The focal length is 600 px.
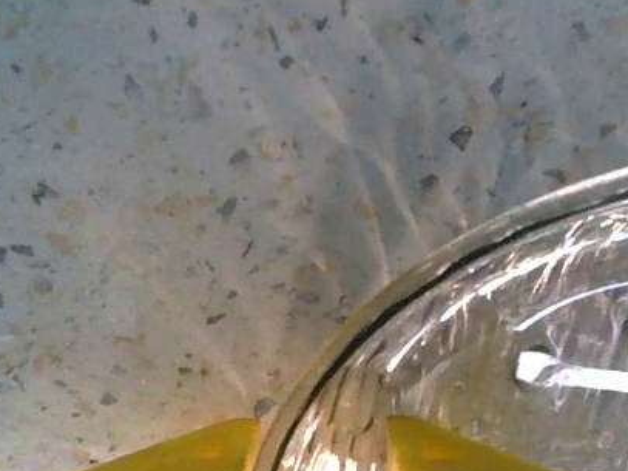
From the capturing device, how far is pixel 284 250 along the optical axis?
3.13 inches

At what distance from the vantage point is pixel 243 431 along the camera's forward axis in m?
0.084

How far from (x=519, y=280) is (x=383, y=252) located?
0.061 ft

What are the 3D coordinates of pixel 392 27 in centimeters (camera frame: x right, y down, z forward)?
(0.9, -2.3, 6.7)

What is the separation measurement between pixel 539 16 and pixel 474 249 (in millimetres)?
29

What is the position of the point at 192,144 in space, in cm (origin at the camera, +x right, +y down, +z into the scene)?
(-1.5, -1.1, 7.3)

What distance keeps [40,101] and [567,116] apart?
0.063m

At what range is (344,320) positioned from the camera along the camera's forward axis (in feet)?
0.276

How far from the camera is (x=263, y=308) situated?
0.273 ft

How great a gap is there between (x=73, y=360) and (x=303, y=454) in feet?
0.123

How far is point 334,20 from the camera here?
6.7 centimetres

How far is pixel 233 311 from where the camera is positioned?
8.4cm

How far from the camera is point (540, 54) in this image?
6.8cm

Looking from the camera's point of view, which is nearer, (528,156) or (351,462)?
(528,156)

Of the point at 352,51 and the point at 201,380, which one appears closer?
the point at 352,51

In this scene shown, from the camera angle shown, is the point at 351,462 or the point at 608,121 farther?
the point at 351,462

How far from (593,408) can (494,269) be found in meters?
0.030

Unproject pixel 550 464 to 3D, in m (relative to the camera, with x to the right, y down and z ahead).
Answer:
(0.037, 0.036, 0.095)

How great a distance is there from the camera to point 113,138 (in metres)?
0.073

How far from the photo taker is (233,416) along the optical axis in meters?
0.092
